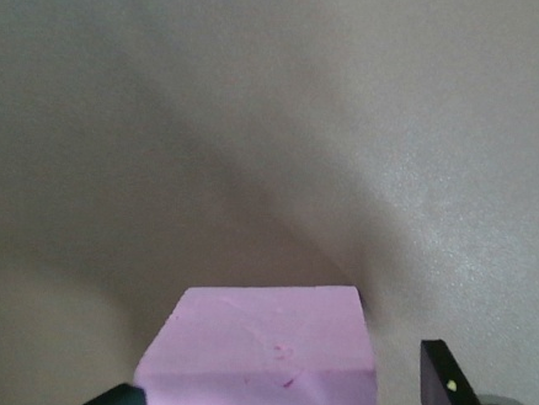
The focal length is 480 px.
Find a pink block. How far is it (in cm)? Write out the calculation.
Position in the image: (256, 376)
Edges: (135, 377), (374, 377)
Apparent span = 374 - 135 = 239 px
Actual span: about 6.0 cm
Depth = focal length * actual span / apparent span = 480 * 6.0 / 239 = 12.1 cm
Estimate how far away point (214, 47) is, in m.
0.16
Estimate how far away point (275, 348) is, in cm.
12.9
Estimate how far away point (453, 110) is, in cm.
16.9
